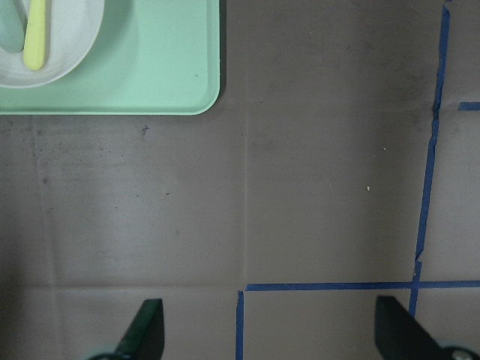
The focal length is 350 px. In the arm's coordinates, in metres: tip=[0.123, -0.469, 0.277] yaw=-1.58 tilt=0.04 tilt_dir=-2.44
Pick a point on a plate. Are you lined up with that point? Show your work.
Plate: at (73, 22)
Spot straight below the gripper: (245, 193)
Error right in the picture ≈ -0.189 m
Error up in the picture ≈ 0.204 m
Picture right, in the arm's axes = (cos(yaw), sin(yaw)) = (cos(-1.58), sin(-1.58)) = (-0.009, -1.000)
Picture up, in the arm's axes = (-sin(yaw), cos(yaw)) = (1.000, -0.009)
Move = error right × picture right + error up × picture up = -0.189 × (-0.009, -1.000) + 0.204 × (1.000, -0.009) = (0.206, 0.187) m
Target = tip + move = (0.123, -0.469) + (0.206, 0.187) = (0.329, -0.282) m
Distance to move = √(0.206² + 0.187²) = 0.278 m
Lined up (within 0.02 m)? 0.278 ≥ 0.02, so no
